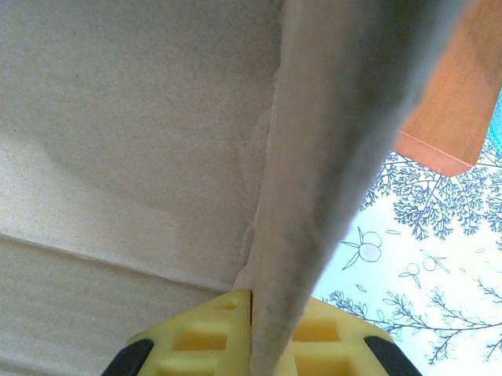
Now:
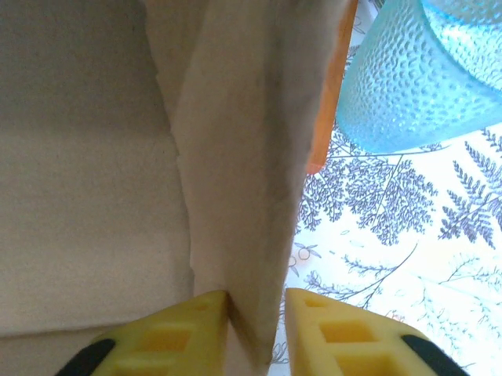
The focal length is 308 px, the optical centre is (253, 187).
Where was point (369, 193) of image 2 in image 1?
out of view
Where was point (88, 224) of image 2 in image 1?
[204, 178]
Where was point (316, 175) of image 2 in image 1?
[452, 179]
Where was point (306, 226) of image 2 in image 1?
[435, 233]
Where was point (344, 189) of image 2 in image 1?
[484, 202]
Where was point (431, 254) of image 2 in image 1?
out of view
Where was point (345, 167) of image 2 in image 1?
[487, 176]
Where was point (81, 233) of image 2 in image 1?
[195, 185]
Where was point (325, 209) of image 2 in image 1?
[459, 219]
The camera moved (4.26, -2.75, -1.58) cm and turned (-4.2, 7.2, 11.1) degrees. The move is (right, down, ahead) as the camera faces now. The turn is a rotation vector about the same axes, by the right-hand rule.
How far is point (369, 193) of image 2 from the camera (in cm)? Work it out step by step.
Match in image 1: out of view, so can't triangulate
Estimated depth ≈ 19.0 cm
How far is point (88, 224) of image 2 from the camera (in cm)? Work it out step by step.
Match in image 1: (204, 178)
Lens distortion: small
Corrected for the turn = (204, 178) rotated by (4.2, -7.2, -11.1) degrees = (160, 169)
Parallax in x = 160 - 88 = 72 px
Pixels from centre = 160 - 253 = -93 px
Depth = (focal length * move right - pixels from centre * move ahead) / parallax = (308 * 4.26 - (-93) * (-1.58)) / 72 = (1312.08 - 146.94) / 72 = 1165.14 / 72 = 16.2 cm
